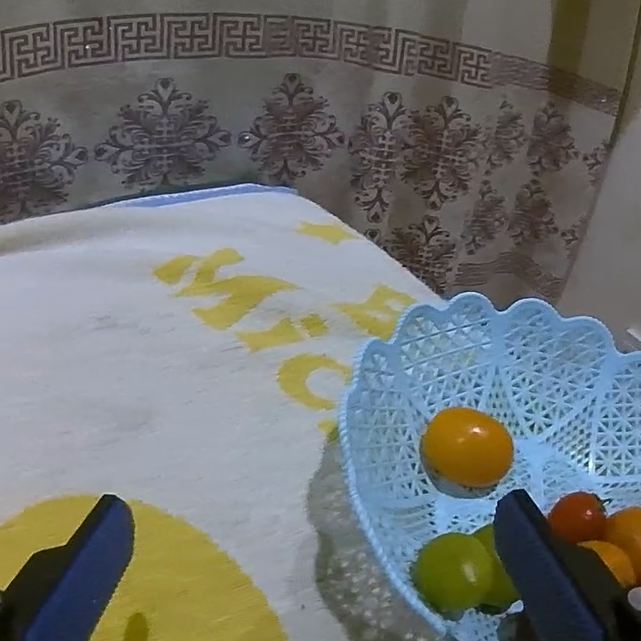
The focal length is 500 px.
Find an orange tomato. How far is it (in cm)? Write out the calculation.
Position in the image: (468, 446)
Edge pixels: (453, 481), (484, 413)
Apparent span = sqrt((484 - 453)^2 + (481 - 413)^2) = 75 px
True span: about 3.4 cm
Distance from the camera = focal length * true span / apparent span = 500 * 3.4 / 75 = 22.7 cm
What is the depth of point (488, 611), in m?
0.173
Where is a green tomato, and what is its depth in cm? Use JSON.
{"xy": [455, 566], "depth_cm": 15.1}
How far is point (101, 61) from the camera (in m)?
0.382
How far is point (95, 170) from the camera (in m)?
0.459
